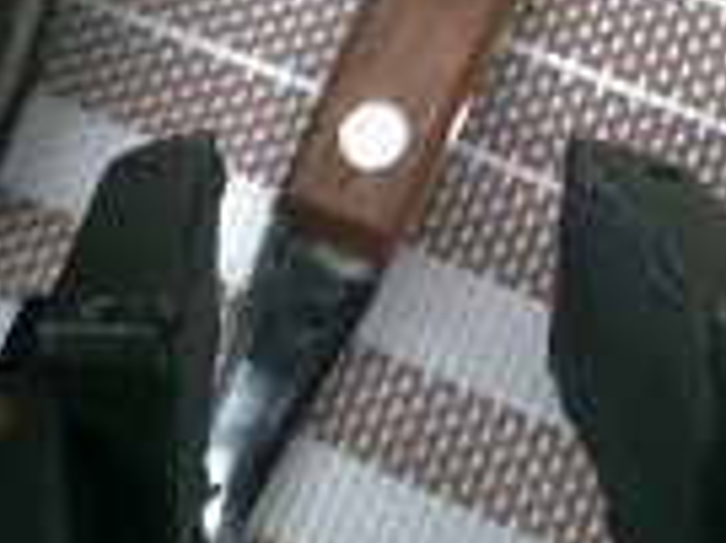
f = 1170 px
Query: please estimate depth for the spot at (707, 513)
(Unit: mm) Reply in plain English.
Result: The spot at (707, 513) has a depth from the camera of 77 millimeters.
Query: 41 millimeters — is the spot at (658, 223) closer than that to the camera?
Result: No
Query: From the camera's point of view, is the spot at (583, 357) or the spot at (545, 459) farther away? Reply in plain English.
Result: Between the spot at (545, 459) and the spot at (583, 357), the more distant from the lens is the spot at (545, 459).
